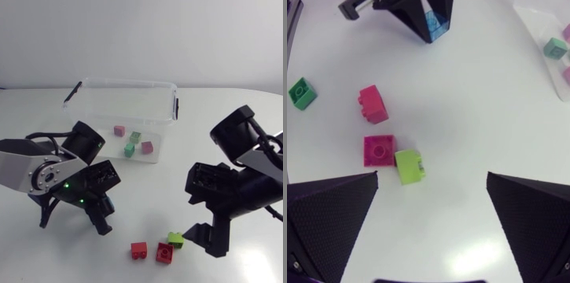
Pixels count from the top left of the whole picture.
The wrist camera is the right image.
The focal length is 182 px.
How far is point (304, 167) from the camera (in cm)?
18.6
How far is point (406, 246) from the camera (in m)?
0.170
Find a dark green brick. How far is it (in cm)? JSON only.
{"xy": [302, 92], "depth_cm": 19.2}
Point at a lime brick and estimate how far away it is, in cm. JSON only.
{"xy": [408, 165], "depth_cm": 16.5}
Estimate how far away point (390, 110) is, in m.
0.211
